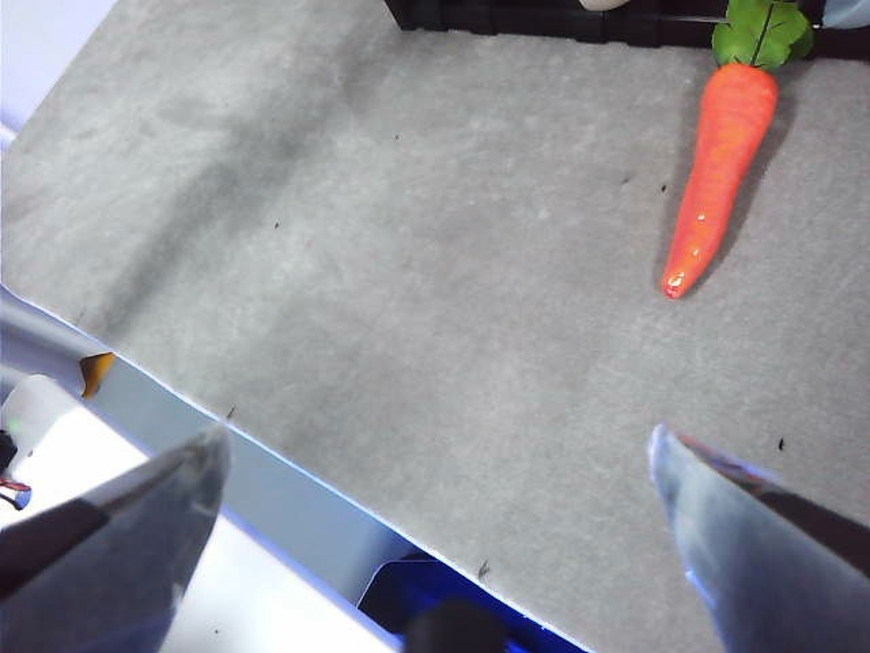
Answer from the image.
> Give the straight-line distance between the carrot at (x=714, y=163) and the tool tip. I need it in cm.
27.9
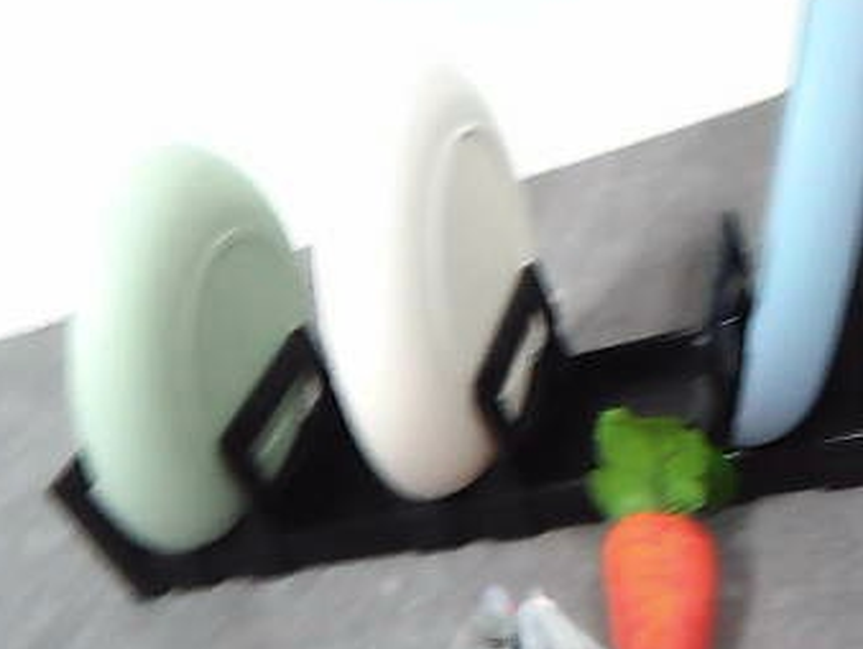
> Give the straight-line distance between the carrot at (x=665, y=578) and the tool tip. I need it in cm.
27.2
